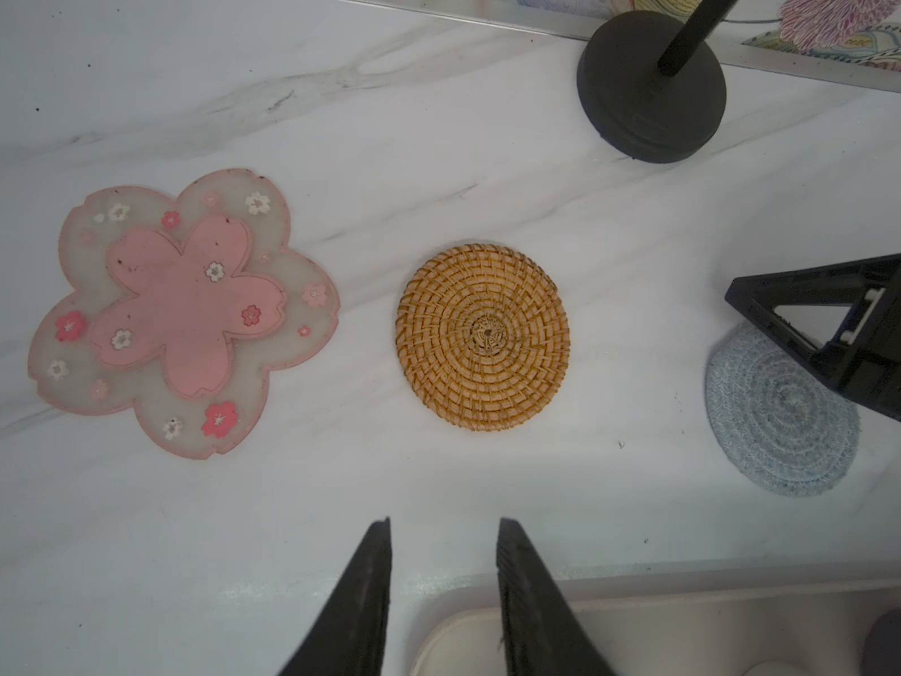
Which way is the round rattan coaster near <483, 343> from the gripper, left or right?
Right.
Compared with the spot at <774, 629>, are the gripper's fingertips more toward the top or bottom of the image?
Top.
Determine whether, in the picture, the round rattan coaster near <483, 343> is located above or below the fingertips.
Above.
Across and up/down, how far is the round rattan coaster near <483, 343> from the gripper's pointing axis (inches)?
Right 1.0 in / down 0.9 in.
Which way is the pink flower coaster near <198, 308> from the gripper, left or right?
Left.
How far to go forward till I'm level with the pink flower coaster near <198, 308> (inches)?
About 5.3 in.
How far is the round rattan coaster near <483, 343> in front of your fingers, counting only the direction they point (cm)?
About 13.9 cm.
